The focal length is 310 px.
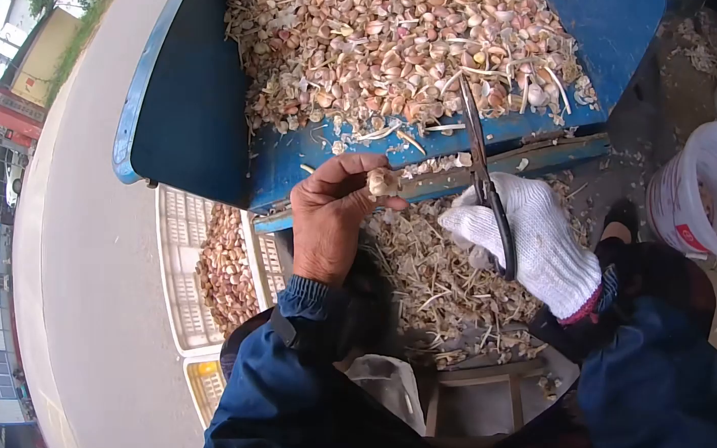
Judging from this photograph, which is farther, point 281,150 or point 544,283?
point 281,150

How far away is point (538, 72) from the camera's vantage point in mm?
357

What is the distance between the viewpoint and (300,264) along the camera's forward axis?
0.871 ft

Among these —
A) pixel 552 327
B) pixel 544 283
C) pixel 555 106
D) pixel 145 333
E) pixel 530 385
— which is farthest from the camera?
pixel 145 333

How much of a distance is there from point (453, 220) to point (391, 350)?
0.62 metres

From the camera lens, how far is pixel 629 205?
561mm

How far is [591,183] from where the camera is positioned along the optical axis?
62.1 cm

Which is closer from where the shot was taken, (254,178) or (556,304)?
(556,304)

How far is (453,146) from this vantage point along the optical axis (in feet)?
1.35

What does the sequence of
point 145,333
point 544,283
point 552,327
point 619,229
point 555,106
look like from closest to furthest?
point 544,283, point 552,327, point 555,106, point 619,229, point 145,333

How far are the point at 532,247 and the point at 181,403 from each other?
1521mm

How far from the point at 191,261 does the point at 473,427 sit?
94.1 centimetres

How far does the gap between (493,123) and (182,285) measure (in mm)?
867

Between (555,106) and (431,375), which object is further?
(431,375)

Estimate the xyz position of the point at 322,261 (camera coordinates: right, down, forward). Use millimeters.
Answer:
(-31, 31, 262)

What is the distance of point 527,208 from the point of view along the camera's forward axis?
8.33 inches

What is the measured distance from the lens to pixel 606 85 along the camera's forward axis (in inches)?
11.22

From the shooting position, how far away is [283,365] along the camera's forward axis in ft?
0.89

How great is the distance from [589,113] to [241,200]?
592 millimetres

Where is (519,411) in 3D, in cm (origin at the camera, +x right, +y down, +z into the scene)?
(33.5, 41.4, 52.1)

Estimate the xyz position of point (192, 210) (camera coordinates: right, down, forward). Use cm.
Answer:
(-55.7, -4.1, 94.0)

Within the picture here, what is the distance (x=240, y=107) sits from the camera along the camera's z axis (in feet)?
1.90

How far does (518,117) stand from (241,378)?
1.541 feet
